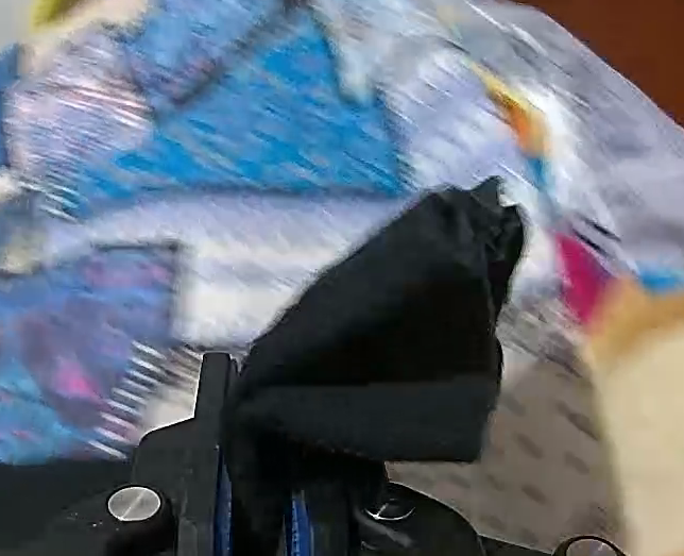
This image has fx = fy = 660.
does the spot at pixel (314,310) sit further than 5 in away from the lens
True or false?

false

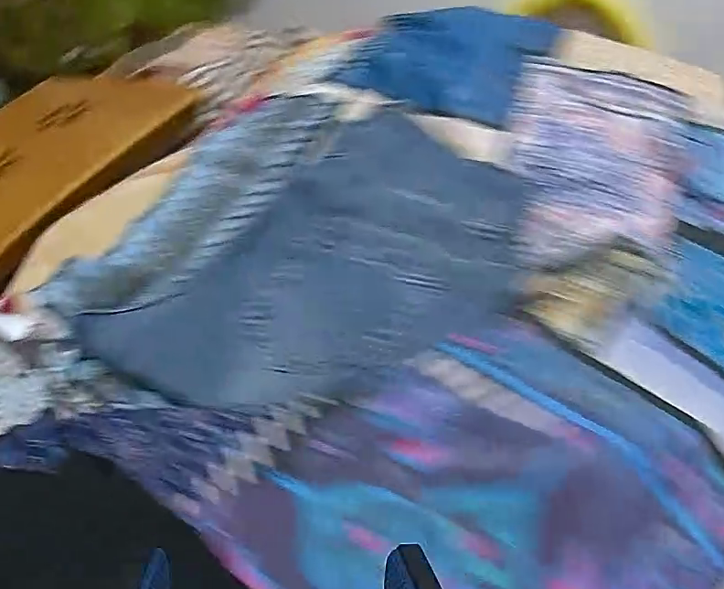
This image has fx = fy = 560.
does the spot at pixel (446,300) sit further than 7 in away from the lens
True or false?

true

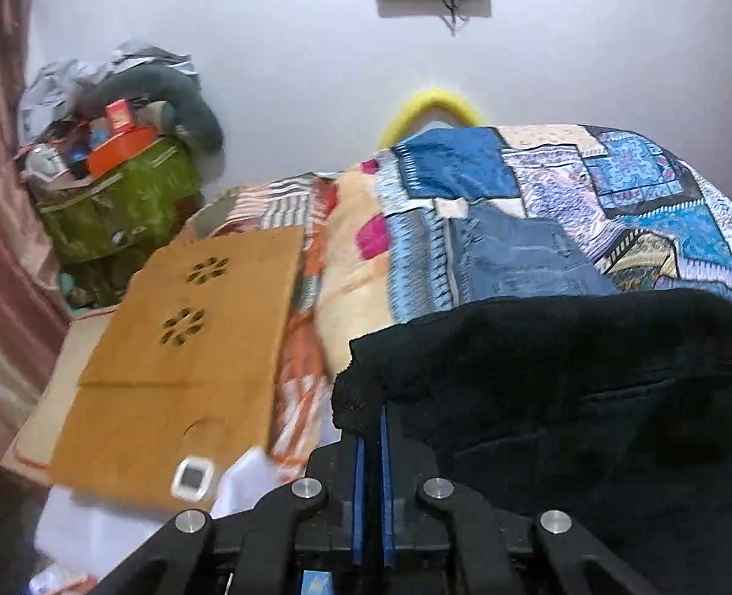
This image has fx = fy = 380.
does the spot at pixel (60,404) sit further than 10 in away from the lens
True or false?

true

